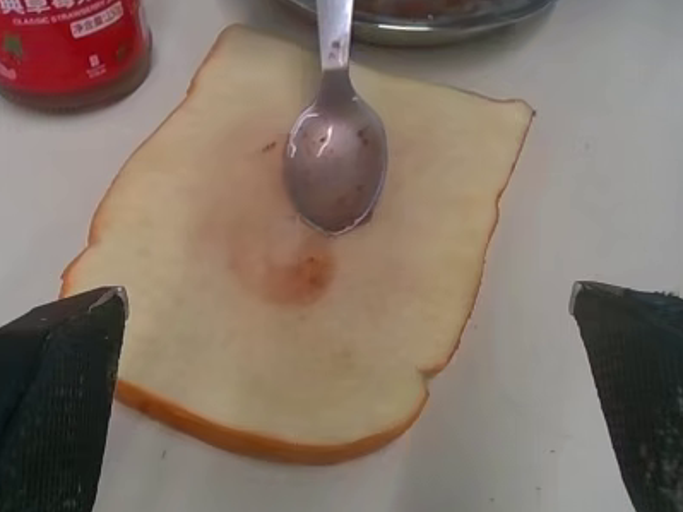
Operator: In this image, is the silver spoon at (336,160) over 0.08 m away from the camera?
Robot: yes
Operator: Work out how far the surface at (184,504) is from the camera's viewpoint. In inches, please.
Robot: 5.8 in
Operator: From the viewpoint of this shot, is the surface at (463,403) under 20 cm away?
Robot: yes
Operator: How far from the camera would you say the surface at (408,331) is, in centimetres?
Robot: 17.0 cm
